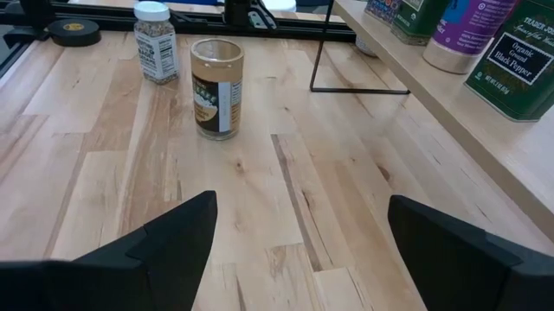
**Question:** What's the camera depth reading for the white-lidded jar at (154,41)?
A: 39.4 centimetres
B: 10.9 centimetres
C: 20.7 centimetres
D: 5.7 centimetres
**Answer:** A: 39.4 centimetres

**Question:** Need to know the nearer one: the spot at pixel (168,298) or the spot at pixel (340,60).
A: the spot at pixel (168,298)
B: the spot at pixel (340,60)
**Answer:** A: the spot at pixel (168,298)

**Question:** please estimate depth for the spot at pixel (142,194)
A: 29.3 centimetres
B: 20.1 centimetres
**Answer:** A: 29.3 centimetres

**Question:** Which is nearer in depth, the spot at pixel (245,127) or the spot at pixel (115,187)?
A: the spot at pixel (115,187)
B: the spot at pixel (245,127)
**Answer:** A: the spot at pixel (115,187)

